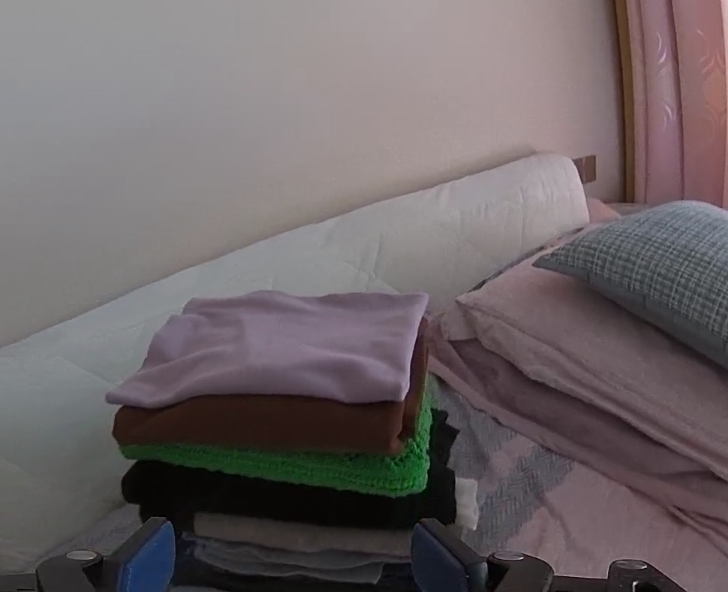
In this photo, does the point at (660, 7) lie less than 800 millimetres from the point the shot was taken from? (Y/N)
N
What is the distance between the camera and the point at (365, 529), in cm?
about 42.5 centimetres
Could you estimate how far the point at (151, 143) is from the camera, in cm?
about 86.1 centimetres
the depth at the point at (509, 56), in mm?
about 1382 millimetres
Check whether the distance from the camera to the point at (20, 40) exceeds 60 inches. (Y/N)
N
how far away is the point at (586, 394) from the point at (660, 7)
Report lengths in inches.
about 50.5 inches
